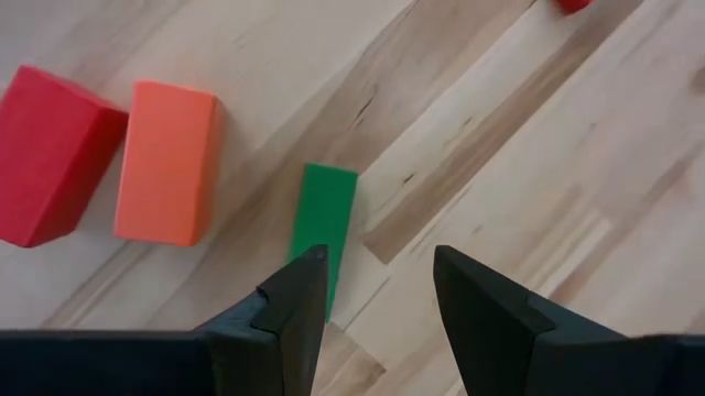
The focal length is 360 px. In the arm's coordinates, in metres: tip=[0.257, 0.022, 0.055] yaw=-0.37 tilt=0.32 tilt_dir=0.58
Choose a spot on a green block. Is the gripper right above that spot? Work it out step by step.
Green block: pixel (328, 183)
Going straight down, the gripper lands at: (350, 227)
Error right in the image ≈ -0.011 m
Error up in the image ≈ 0.023 m
Image right, in the arm's axes = (cos(yaw), sin(yaw)) = (cos(-0.37), sin(-0.37)) = (0.932, -0.362)
Image up, in the arm's axes = (-sin(yaw), cos(yaw)) = (0.362, 0.932)
Move = error right × image right + error up × image up = -0.011 × (0.932, -0.362) + 0.023 × (0.362, 0.932) = (-0.002, 0.025) m
New position = tip + move = (0.257, 0.022) + (-0.002, 0.025) = (0.255, 0.047) m
Distance to move = √((-0.002)² + 0.025²) = 0.025 m
Lined up (within 0.02 m)? 0.025 ≥ 0.02, so no
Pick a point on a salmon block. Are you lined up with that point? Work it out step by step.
Salmon block: pixel (174, 128)
Going straight down, the gripper lands at: (350, 227)
Error right in the image ≈ -0.070 m
Error up in the image ≈ 0.044 m
Image right, in the arm's axes = (cos(yaw), sin(yaw)) = (cos(-0.37), sin(-0.37)) = (0.932, -0.362)
Image up, in the arm's axes = (-sin(yaw), cos(yaw)) = (0.362, 0.932)
Move = error right × image right + error up × image up = -0.070 × (0.932, -0.362) + 0.044 × (0.362, 0.932) = (-0.049, 0.066) m
New position = tip + move = (0.257, 0.022) + (-0.049, 0.066) = (0.208, 0.088) m
Distance to move = √((-0.049)² + 0.066²) = 0.082 m
Lined up (within 0.02 m)? 0.082 ≥ 0.02, so no
